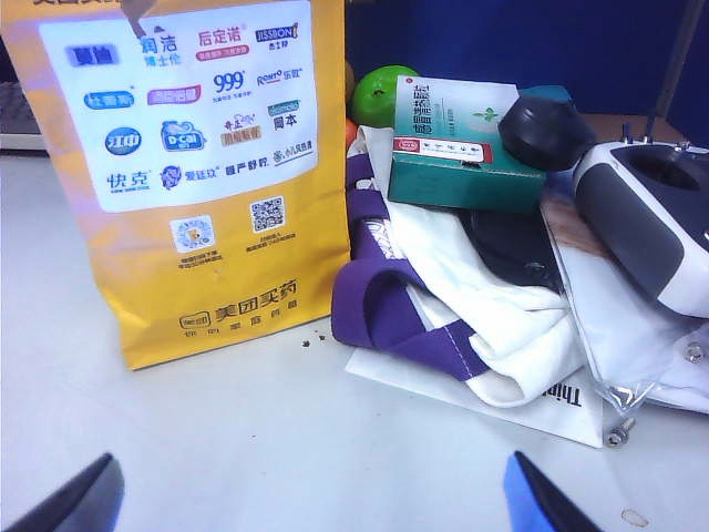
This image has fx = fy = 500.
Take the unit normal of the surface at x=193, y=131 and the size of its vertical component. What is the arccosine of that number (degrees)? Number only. 89
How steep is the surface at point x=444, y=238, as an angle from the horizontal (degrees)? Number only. 18
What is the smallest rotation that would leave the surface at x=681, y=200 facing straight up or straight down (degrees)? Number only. 10
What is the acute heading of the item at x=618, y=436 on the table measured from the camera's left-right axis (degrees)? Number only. 33
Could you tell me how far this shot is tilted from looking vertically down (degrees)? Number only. 56
